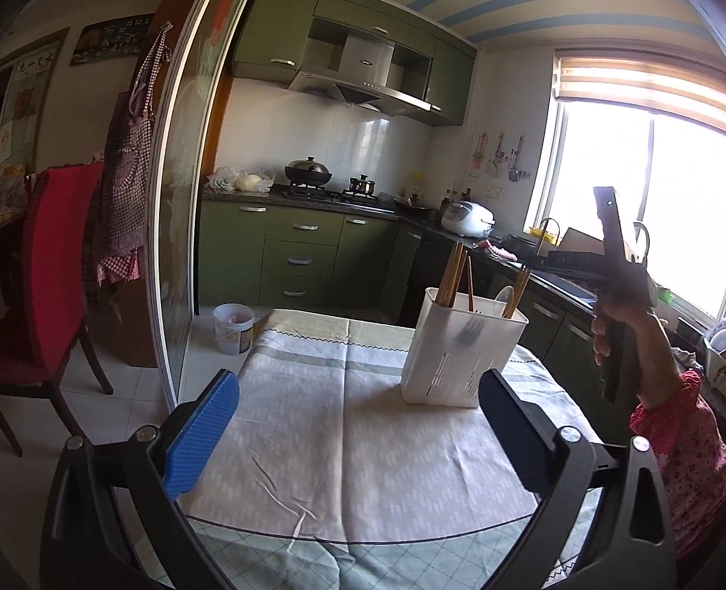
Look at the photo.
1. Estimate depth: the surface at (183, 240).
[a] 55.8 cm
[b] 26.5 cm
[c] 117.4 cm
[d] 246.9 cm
[c] 117.4 cm
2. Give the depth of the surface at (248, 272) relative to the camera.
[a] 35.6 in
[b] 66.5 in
[b] 66.5 in
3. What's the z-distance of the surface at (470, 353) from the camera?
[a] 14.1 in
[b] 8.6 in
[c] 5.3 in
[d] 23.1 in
[a] 14.1 in
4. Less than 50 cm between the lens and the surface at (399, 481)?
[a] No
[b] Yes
[b] Yes
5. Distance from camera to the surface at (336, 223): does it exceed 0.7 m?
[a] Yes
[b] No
[a] Yes
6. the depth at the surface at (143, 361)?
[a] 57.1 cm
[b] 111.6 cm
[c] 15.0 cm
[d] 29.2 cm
[b] 111.6 cm
